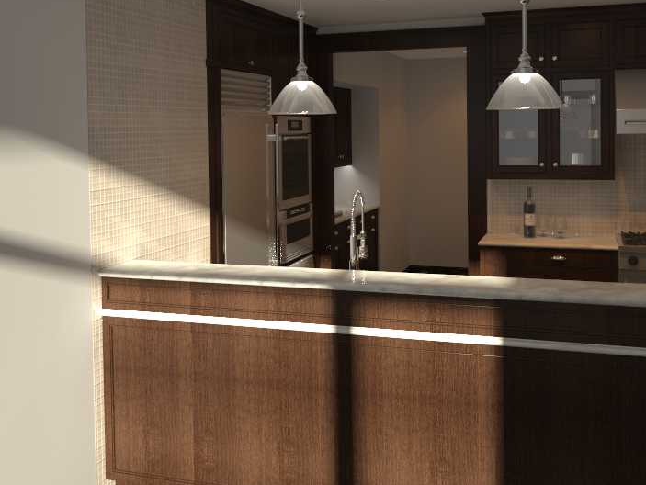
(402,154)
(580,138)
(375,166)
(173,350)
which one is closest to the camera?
(173,350)

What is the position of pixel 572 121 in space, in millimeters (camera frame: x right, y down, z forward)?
(1814, -883, 5937)

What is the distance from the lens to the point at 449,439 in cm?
341

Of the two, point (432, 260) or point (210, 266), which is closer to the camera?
point (210, 266)

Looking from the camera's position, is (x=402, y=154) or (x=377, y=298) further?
(x=402, y=154)

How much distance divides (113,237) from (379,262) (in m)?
5.27

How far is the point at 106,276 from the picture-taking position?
150 inches

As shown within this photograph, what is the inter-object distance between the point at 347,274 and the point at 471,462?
0.91 meters

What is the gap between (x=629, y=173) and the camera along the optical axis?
614 cm

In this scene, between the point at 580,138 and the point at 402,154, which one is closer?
the point at 580,138

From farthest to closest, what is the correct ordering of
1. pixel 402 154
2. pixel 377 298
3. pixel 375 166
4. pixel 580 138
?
1. pixel 402 154
2. pixel 375 166
3. pixel 580 138
4. pixel 377 298

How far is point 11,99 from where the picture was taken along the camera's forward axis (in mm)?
3126

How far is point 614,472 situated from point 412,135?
23.8 ft

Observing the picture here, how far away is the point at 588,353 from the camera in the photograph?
3185 mm

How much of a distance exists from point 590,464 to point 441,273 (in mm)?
6585

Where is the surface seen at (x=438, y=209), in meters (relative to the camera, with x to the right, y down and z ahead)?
(1.44, -0.41, 10.19)

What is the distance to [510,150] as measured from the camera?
6096 millimetres

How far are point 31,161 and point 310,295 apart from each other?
129 cm

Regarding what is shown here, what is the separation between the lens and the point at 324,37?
6688mm

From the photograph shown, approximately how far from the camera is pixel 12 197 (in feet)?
10.4

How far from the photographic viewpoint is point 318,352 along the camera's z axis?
3532 mm

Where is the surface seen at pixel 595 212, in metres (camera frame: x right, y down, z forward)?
(2.06, -0.23, 6.26)

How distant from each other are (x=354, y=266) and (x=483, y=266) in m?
2.32
